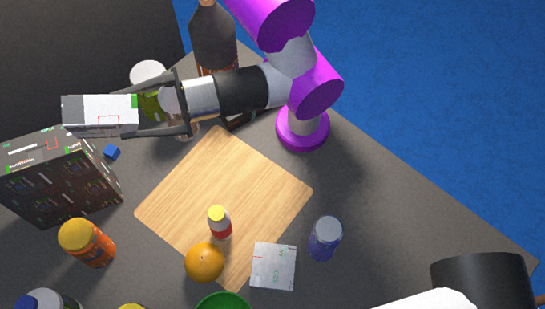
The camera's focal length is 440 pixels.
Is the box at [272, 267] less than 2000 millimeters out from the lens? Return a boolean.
True
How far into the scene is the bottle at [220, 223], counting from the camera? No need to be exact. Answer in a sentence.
I'd say 805 millimeters.
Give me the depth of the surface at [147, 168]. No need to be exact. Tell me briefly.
Around 955 millimeters.
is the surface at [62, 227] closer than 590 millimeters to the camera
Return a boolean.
False
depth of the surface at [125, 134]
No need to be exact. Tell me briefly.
608 millimeters, roughly.
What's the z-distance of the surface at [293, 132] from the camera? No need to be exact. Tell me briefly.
Around 954 millimeters.
